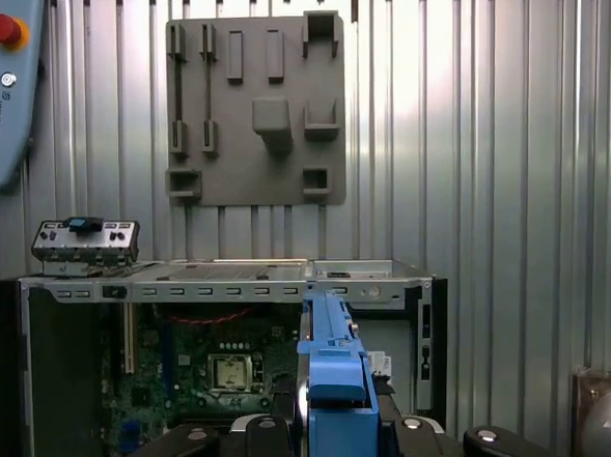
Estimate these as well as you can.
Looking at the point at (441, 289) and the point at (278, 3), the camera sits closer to the point at (441, 289).
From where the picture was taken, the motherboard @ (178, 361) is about 471 millimeters away.
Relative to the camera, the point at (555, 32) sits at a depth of 482 millimeters.
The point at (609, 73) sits 482 millimeters from the camera.
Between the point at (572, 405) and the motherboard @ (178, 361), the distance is 471 millimeters.
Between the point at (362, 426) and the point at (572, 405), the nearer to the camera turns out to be the point at (362, 426).
